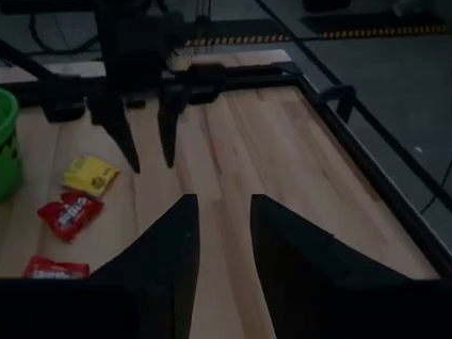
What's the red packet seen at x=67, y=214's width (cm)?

6.6 cm.

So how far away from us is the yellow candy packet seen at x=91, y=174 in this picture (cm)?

55.7 cm.

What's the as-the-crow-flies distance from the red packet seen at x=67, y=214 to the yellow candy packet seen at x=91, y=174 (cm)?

8.5 cm.

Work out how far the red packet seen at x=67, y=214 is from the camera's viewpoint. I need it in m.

0.491 m.

